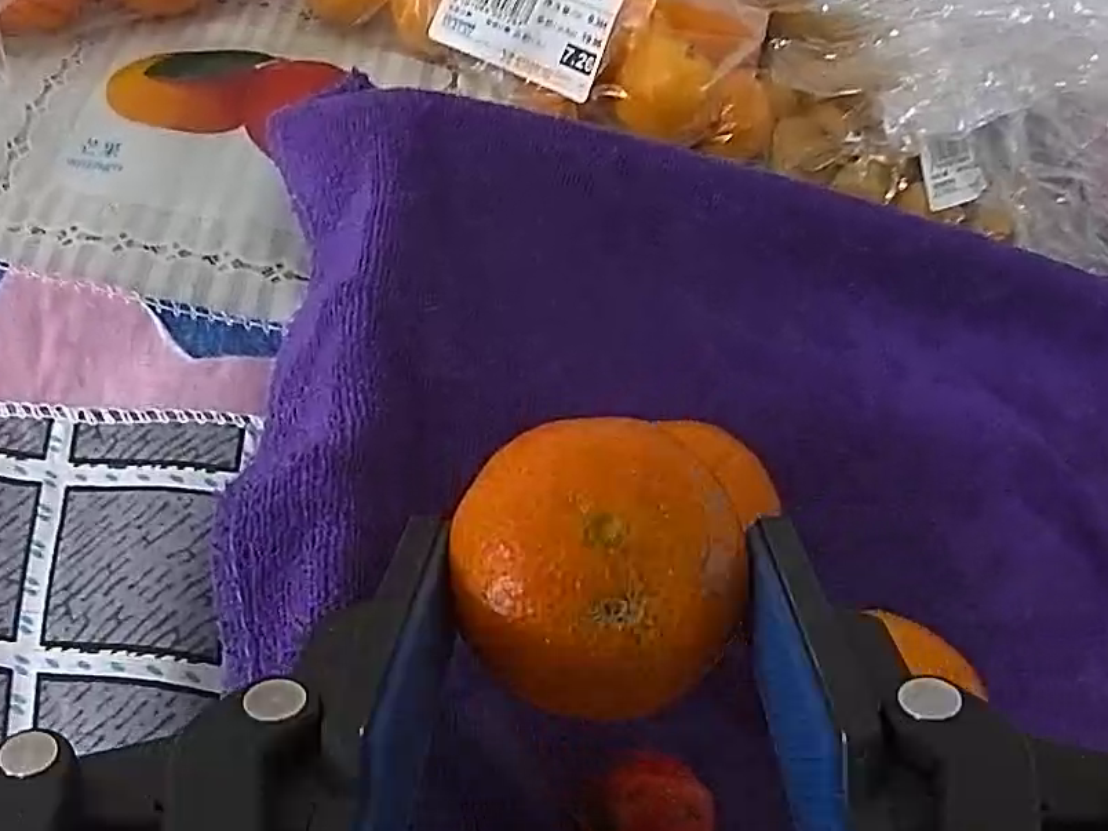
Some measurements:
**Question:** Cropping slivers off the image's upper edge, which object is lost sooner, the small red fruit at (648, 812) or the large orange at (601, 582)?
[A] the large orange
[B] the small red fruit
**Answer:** A

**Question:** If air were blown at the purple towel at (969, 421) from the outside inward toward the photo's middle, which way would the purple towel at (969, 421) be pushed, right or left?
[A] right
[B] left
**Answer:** B

